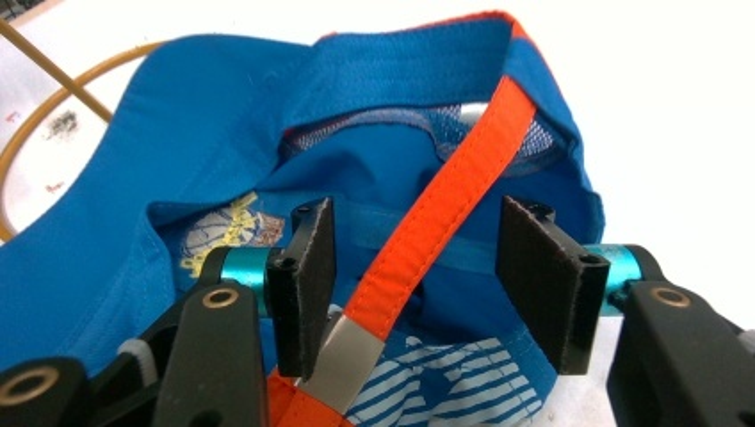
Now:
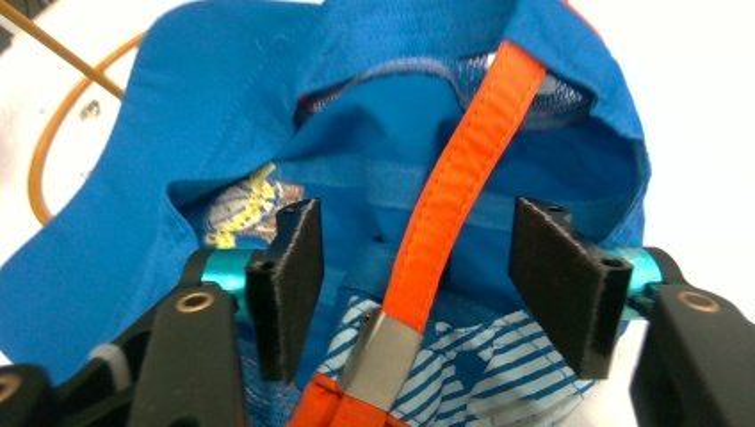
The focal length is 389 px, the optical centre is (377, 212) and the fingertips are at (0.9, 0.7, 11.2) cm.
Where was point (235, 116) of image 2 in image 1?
[221, 144]
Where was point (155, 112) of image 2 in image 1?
[141, 136]
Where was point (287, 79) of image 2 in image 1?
[275, 112]
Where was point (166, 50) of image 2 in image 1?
[160, 78]
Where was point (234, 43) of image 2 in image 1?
[229, 77]
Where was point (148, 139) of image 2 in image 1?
[131, 161]
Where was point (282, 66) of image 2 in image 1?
[271, 100]
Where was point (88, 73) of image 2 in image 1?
[67, 86]
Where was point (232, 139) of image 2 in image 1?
[216, 166]
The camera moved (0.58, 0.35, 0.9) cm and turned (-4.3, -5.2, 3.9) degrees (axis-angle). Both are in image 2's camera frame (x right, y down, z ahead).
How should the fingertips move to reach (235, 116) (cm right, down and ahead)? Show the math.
Match in image 1: (221, 144)
Lens distortion: small
Without the rotation = (221, 144) rotated by (4.3, 5.2, -3.9) degrees = (254, 126)
Shift in x = 254 - 235 = 19 px
Pixels from centre = 254 - 377 = -123 px
Depth = (focal length × move right - pixels from centre × move ahead) / shift = (389 × 0.58 - (-123) × 0.9) / 19 = (225.62 - (-110.7)) / 19 = 336.32 / 19 = 17.7 cm
Right of the camera = (x - centre x) × depth / focal length = (235 - 377) × 17.7 / 389 = -6.5 cm
Down from the camera = (y - centre y) × depth / focal length = (116 - 212) × 17.7 / 389 = -4.4 cm
From the fingertips = (right, down, depth) - fingertips = (-6.5, -4.4, 17.7) - (0.9, 0.7, 11.2) = (-7.4, -5.1, 6.5) cm
If I closed now, would that point be between the fingertips? no
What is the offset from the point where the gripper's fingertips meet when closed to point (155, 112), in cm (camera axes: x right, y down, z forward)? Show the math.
Match in image 1: (141, 136)
Lens distortion: small
Without the rotation = (141, 136) rotated by (4.3, 5.2, -3.9) degrees = (178, 124)
Shift in x = 178 - 155 = 23 px
Pixels from centre = 178 - 377 = -199 px
Depth = (focal length × move right - pixels from centre × move ahead) / shift = (389 × 0.58 - (-199) × 0.9) / 23 = (225.62 - (-179.1)) / 23 = 404.72 / 23 = 17.6 cm
Right of the camera = (x - centre x) × depth / focal length = (155 - 377) × 17.6 / 389 = -10.0 cm
Down from the camera = (y - centre y) × depth / focal length = (112 - 212) × 17.6 / 389 = -4.5 cm
From the fingertips = (right, down, depth) - fingertips = (-10.0, -4.5, 17.6) - (0.9, 0.7, 11.2) = (-10.9, -5.2, 6.4) cm
If I closed now, would that point be between the fingertips? no
